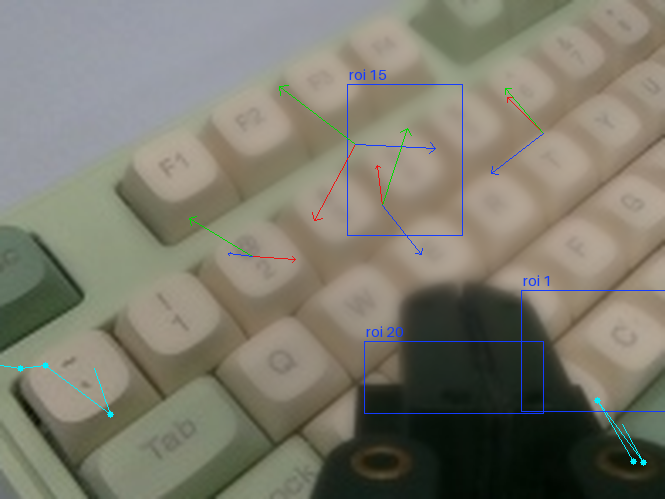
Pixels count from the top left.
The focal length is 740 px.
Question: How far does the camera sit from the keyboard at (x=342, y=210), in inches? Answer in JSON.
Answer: {"estimate_in": 5.8}

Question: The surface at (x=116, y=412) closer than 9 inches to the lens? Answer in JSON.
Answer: {"estimate": true}

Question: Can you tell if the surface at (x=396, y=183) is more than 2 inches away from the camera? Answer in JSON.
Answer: {"estimate": true}

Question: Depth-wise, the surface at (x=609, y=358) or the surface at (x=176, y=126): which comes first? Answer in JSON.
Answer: {"estimate": "surface at (x=609, y=358)"}

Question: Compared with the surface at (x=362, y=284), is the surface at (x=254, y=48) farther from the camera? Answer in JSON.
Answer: {"estimate": true}

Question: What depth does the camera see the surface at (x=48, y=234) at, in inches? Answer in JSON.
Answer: {"estimate_in": 5.9}

